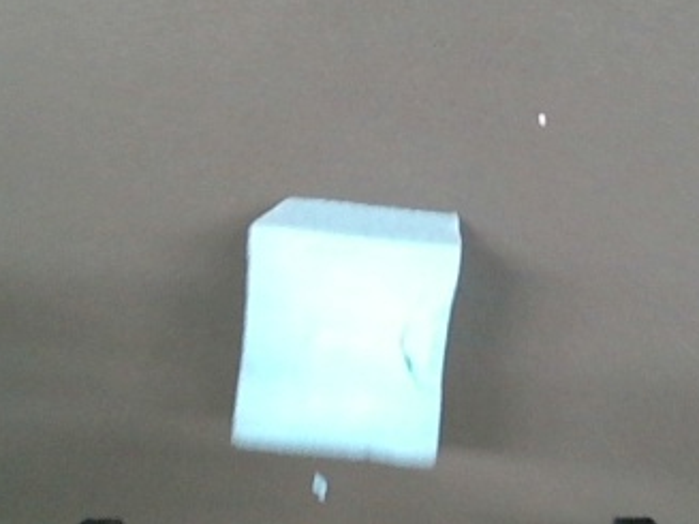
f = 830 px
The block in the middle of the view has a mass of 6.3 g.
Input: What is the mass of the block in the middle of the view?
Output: The block has a mass of 6.3 g.
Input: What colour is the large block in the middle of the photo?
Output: The block is a pale, light blue.
Input: Camera distance of point x=321, y=206?
Output: 271 mm
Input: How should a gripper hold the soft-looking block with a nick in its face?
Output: Gently, by its opposite sides
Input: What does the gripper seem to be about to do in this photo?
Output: It seems to be getting ready to pick up the block below it.
Input: Do you think point x=462, y=101 or the blue block at x=349, y=332 is closer to the camera?
Output: the blue block at x=349, y=332
